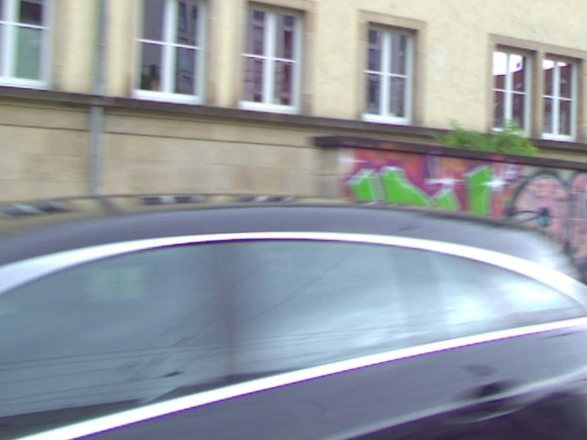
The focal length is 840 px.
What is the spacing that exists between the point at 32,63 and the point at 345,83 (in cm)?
530

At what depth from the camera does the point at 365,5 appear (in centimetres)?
1507

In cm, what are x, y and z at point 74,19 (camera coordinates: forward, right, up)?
(1278, -327, 292)

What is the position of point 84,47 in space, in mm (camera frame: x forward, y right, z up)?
(12898, -3142, 2539)

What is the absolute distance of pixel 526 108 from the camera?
17.3 metres

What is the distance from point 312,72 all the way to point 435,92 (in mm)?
2720

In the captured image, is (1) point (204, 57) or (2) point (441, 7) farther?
(2) point (441, 7)

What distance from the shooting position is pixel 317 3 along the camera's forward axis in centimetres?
1458

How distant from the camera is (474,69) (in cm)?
1627

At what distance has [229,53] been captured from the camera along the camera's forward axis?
13.9 metres

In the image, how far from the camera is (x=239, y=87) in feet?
46.0

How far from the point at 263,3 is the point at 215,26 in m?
1.14

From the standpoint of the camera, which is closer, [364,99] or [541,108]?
[364,99]

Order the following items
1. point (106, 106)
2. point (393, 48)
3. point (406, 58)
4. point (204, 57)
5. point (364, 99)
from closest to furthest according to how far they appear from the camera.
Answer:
point (106, 106) → point (204, 57) → point (364, 99) → point (406, 58) → point (393, 48)

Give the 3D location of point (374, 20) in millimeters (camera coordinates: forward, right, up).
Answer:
(15413, 1531, 3598)

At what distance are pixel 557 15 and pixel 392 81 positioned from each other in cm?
386

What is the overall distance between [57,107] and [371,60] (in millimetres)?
7589

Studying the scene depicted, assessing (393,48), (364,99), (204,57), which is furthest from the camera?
(393,48)

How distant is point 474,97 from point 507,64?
1.32m

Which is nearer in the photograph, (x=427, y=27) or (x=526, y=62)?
(x=427, y=27)

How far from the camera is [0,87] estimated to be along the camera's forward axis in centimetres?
1209

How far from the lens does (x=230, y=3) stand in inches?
547

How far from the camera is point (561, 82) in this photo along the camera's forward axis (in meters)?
17.6
